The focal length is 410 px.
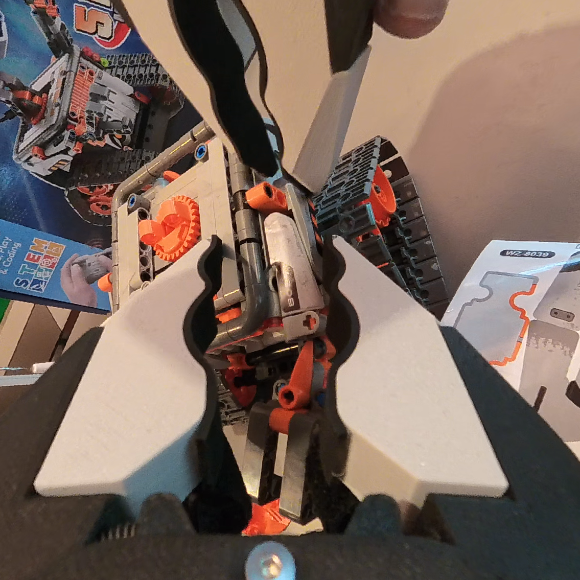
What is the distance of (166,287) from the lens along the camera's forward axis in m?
0.104

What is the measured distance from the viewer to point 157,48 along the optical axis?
0.116 meters

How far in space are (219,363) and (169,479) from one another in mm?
102

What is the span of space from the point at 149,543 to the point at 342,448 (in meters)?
0.034

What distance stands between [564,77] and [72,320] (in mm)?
470

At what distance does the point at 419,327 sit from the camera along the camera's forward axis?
0.094m

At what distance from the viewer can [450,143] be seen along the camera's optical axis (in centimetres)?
22.8

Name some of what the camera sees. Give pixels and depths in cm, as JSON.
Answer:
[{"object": "robot model", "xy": [261, 271], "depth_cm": 14.4}]

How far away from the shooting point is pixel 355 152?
21.4 cm

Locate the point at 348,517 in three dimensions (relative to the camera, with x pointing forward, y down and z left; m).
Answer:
(0.118, 0.064, -0.016)

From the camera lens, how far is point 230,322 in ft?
0.473

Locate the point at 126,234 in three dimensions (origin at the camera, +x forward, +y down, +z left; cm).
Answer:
(19.1, -2.7, 7.8)

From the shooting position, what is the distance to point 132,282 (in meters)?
0.182

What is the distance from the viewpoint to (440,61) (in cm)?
24.0
